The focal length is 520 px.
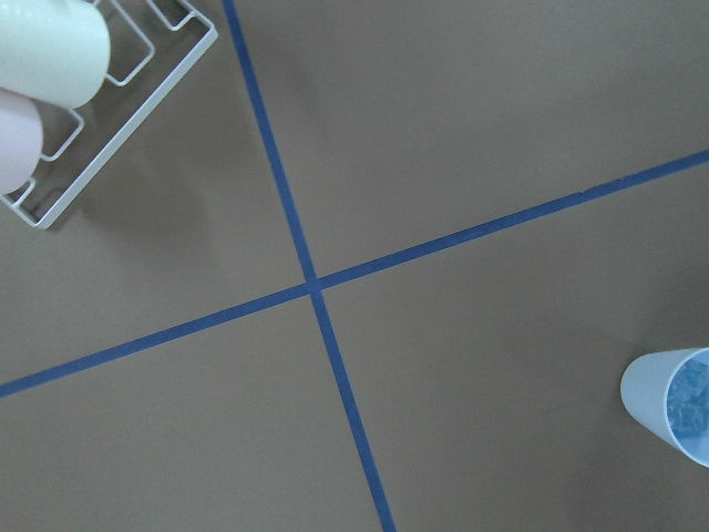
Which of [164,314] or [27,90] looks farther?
[164,314]

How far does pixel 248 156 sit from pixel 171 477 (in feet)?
0.90

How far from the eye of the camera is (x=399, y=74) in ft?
1.46

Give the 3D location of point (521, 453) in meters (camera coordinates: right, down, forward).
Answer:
(0.132, 0.147, 0.410)

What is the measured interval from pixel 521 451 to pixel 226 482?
0.24 meters

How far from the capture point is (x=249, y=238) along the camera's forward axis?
0.43 m

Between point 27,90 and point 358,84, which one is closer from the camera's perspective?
point 27,90

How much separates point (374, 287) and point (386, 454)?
13.5cm

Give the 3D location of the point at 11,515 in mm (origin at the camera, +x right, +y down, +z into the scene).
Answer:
(-282, 203, 420)

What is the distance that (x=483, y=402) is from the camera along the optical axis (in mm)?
415

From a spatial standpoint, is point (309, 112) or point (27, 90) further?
point (309, 112)

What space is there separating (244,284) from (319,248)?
0.07m

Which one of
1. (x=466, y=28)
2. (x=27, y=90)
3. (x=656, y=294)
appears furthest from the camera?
(x=466, y=28)

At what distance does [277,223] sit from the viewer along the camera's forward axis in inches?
17.15

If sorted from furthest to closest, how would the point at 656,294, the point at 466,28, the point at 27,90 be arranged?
the point at 466,28, the point at 656,294, the point at 27,90

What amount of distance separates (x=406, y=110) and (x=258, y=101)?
0.419 ft

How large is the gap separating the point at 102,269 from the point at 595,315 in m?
0.41

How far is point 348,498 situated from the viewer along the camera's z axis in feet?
1.35

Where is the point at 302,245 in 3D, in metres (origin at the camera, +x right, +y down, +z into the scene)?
(-0.044, -0.020, 0.433)

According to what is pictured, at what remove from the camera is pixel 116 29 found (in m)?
0.45

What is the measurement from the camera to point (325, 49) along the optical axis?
0.45 m

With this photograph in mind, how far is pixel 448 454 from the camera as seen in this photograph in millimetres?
412

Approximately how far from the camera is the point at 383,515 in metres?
0.41
